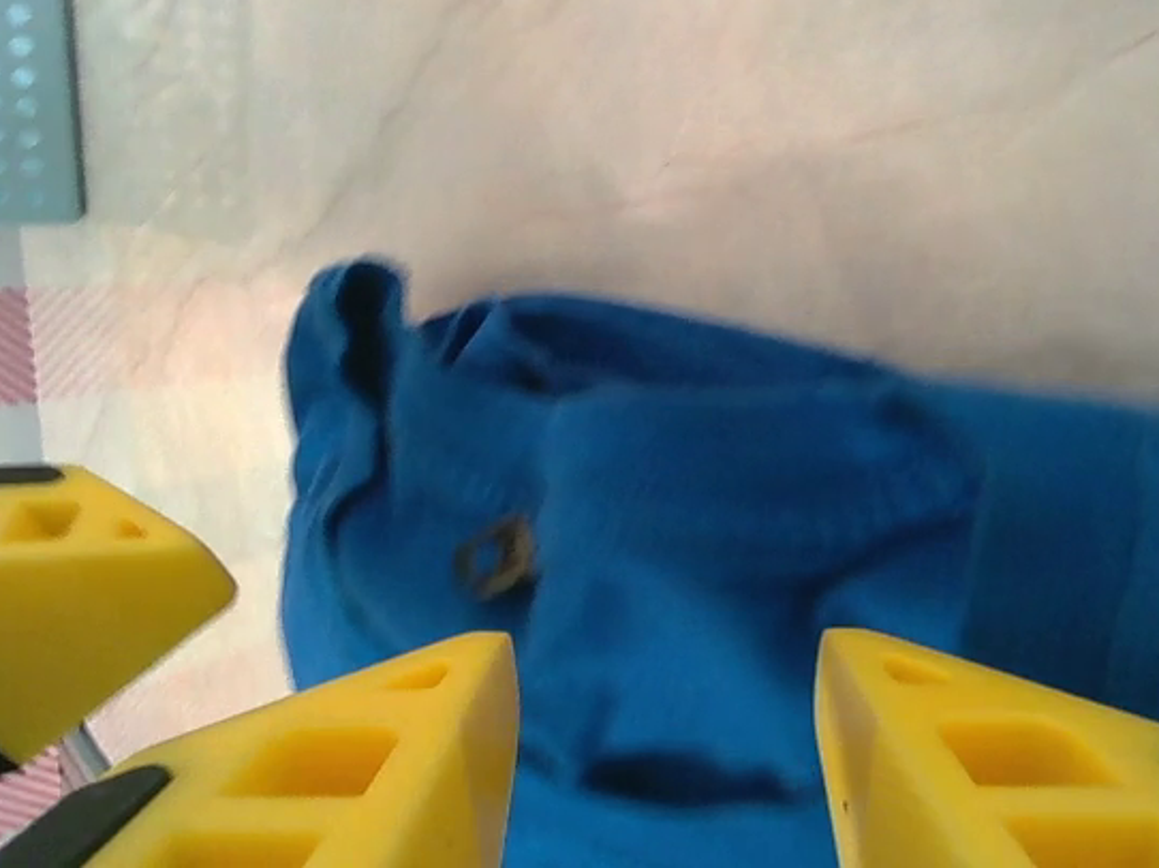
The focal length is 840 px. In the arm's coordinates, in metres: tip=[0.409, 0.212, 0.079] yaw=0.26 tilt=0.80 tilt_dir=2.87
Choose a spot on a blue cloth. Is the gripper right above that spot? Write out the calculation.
Blue cloth: pixel (734, 492)
Where the gripper would land: (831, 585)
Gap right in the image ≈ -0.013 m
Gap up in the image ≈ 0.012 m
Image right, in the arm's axes = (cos(yaw), sin(yaw)) = (cos(0.26), sin(0.26)) = (0.966, 0.257)
Image up, in the arm's axes = (-sin(yaw), cos(yaw)) = (-0.257, 0.966)
Move = gap right × image right + gap up × image up = -0.013 × (0.966, 0.257) + 0.012 × (-0.257, 0.966) = (-0.016, 0.008) m
New position = tip + move = (0.409, 0.212) + (-0.016, 0.008) = (0.393, 0.220) m
Distance to move = √((-0.016)² + 0.008²) = 0.018 m
Lined up (within 0.02 m)? 0.018 < 0.02, so yes
